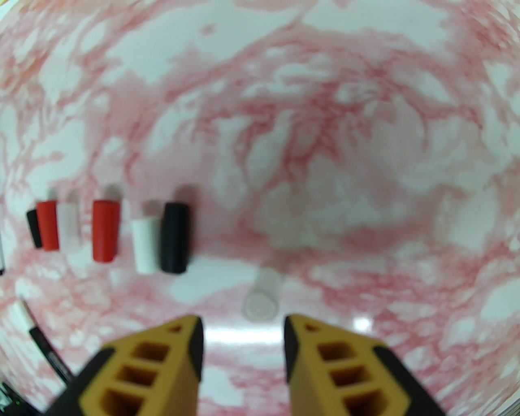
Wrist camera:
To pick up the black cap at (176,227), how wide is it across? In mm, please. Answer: 15 mm.
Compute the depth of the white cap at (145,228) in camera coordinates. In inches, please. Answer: 5.5 in.
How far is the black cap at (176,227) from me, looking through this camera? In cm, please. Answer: 13.7 cm.
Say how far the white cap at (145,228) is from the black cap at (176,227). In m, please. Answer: 0.018 m.
